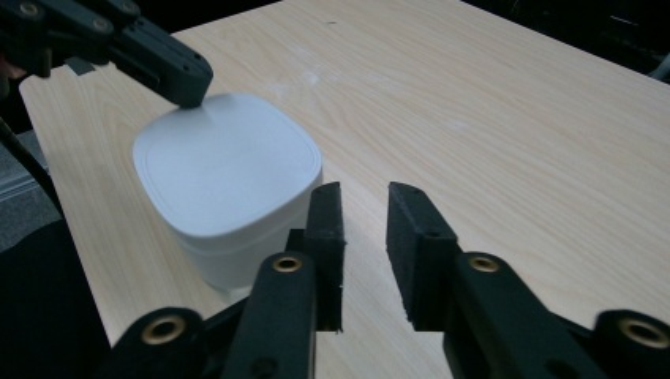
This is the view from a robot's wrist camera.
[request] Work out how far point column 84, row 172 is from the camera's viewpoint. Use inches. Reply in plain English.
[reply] Its depth is about 11.9 inches.
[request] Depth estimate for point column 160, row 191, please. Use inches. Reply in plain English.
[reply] Close to 5.6 inches.
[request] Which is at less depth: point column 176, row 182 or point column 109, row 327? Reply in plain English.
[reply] Point column 176, row 182 sits closer.
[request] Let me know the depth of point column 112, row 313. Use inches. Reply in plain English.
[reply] I'd estimate 8.8 inches.
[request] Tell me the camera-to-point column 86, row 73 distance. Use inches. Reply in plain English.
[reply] 15.9 inches.
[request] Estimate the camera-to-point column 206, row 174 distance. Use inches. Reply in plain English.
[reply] Approximately 5.8 inches.
